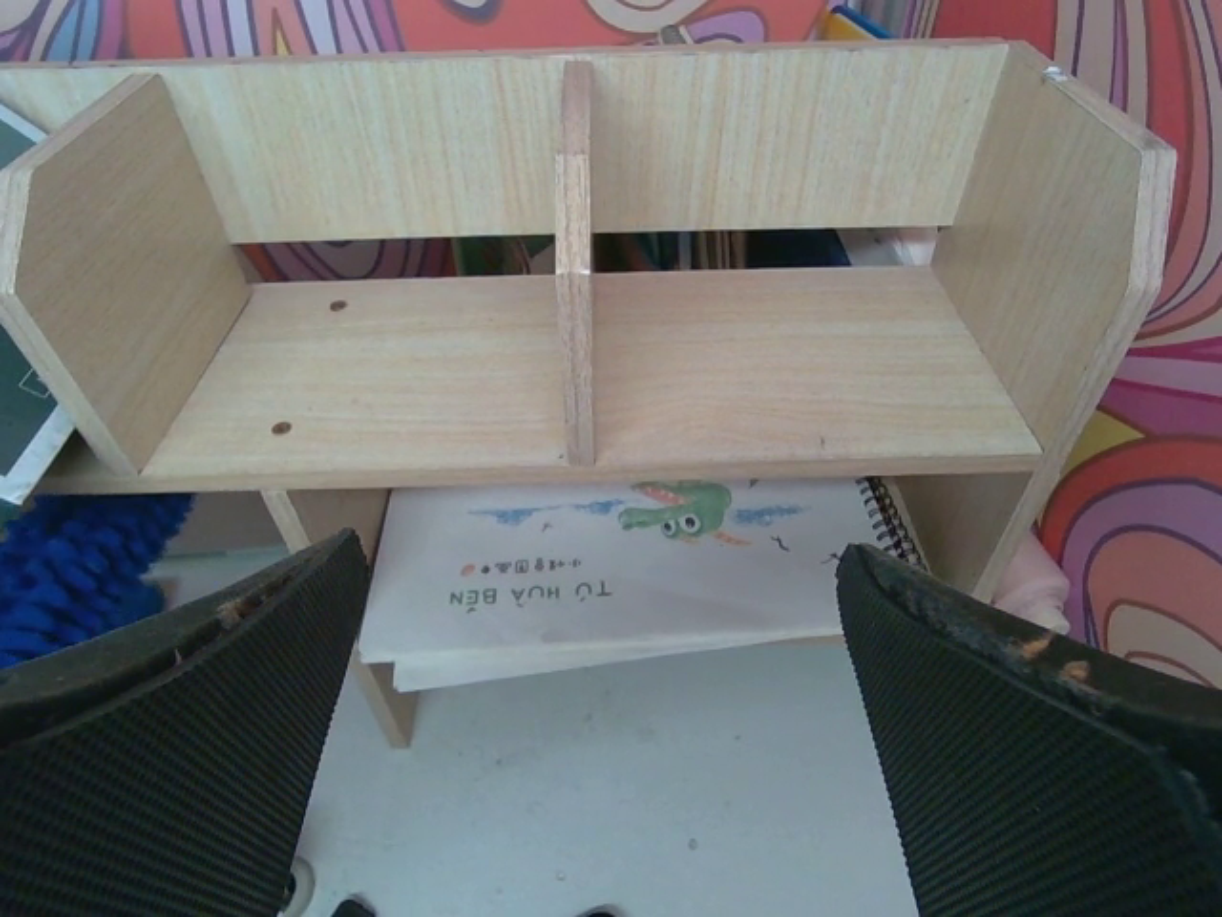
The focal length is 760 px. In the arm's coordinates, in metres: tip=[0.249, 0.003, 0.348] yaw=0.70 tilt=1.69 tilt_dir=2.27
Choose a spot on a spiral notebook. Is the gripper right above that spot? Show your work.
Spiral notebook: at (650, 554)
Spot straight below the gripper: (612, 774)
Error right in the picture ~ 0.017 m
Error up in the picture ~ 0.173 m
Picture right, in the arm's axes = (cos(yaw), sin(yaw)) = (cos(0.70), sin(0.70)) = (0.765, 0.644)
Picture up, in the arm's axes = (-sin(yaw), cos(yaw)) = (-0.644, 0.765)
Move = error right * picture right + error up * picture up = 0.017 * (0.765, 0.644) + 0.173 * (-0.644, 0.765) = (-0.098, 0.143) m
Target = tip + move = (0.249, 0.003) + (-0.098, 0.143) = (0.151, 0.146) m
Length of the move = sqrt((-0.098)**2 + 0.143**2) = 0.173 m
Lined up (within 0.02 m)? 0.173 >= 0.02, so no
